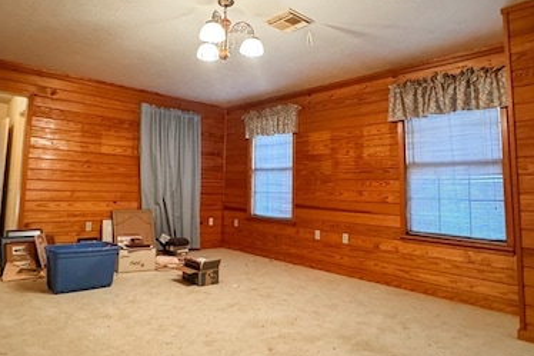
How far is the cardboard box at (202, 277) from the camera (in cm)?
359.8
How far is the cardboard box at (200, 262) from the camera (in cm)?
362.3
